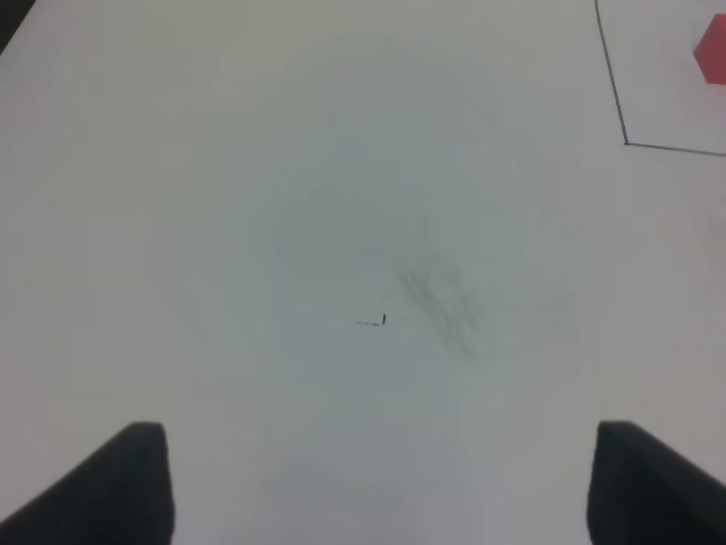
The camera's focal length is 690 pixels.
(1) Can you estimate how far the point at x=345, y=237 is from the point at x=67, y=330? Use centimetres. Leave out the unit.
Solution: 17.7
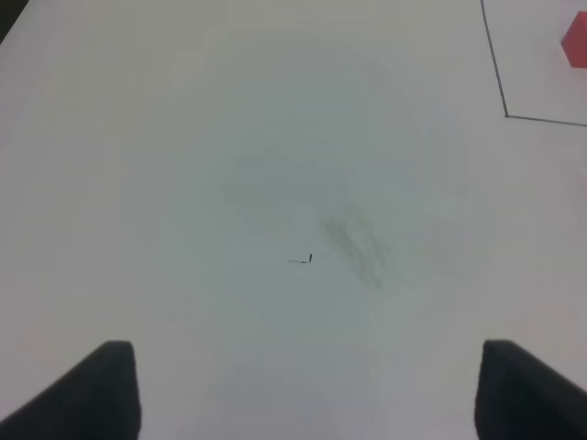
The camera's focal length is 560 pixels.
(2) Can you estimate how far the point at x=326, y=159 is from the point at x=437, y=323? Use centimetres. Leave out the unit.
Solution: 17.2
